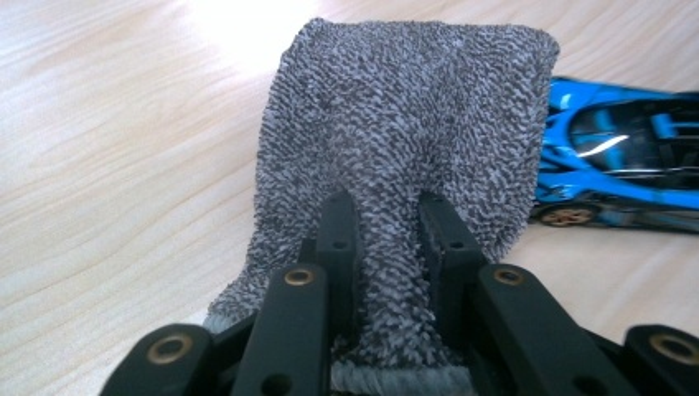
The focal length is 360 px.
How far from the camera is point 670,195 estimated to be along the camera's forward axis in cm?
14.0

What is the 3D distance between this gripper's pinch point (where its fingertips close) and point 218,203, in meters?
0.084

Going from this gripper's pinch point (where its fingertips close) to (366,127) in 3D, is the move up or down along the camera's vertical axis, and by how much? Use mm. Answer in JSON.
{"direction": "up", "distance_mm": 27}

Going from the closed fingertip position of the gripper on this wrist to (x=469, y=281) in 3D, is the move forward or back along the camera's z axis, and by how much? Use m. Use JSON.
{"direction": "back", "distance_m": 0.040}

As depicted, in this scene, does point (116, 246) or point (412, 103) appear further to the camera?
point (116, 246)

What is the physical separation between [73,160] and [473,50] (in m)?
0.182

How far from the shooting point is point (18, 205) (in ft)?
0.520

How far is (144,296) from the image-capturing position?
5.62 inches

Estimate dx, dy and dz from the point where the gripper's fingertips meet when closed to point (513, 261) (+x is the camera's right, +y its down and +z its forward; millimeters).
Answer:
(60, 19, 38)

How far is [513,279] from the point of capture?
2.70 inches

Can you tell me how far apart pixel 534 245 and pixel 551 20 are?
5.95 inches

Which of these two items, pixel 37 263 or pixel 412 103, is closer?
pixel 412 103

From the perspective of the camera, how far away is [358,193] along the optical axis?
9.5cm

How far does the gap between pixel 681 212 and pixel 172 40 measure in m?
0.260

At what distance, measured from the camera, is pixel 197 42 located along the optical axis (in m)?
0.205

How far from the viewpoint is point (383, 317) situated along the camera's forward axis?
0.258ft

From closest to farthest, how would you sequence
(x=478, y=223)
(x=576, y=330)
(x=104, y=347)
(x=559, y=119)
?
(x=576, y=330) < (x=478, y=223) < (x=104, y=347) < (x=559, y=119)

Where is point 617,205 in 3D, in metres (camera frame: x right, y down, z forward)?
(0.104, 0.003, 0.138)

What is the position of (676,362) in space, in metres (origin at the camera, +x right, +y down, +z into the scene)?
(0.048, 0.024, 0.052)

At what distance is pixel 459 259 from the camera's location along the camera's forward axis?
72 mm

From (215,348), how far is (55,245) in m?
0.137

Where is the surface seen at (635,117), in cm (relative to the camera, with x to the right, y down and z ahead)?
(12.2, -3.4, 15.2)

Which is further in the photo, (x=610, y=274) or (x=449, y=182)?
(x=610, y=274)

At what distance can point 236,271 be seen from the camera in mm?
148

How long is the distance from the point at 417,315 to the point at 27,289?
15.9cm

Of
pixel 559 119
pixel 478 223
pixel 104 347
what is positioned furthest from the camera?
pixel 559 119

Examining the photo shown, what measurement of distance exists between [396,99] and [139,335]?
0.129 meters
